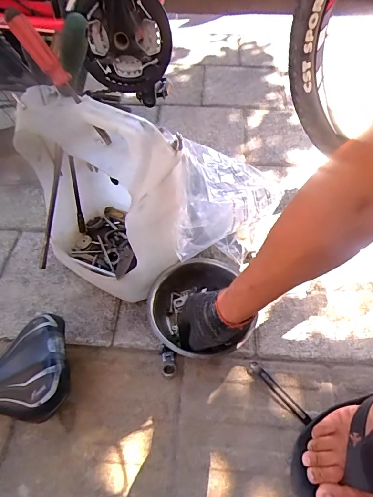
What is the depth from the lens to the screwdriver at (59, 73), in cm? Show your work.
Edge pixels: (7, 10), (110, 141)
Actual size across the line of sight ≈ 20.9 cm
Size in pixels = √((110 − 7)² + (141 − 10)²) = 167 px
Focal length ≈ 360 px
Distance = focal length × actual size / size in pixels = 360 × 20.9 / 167 = 45.1 cm
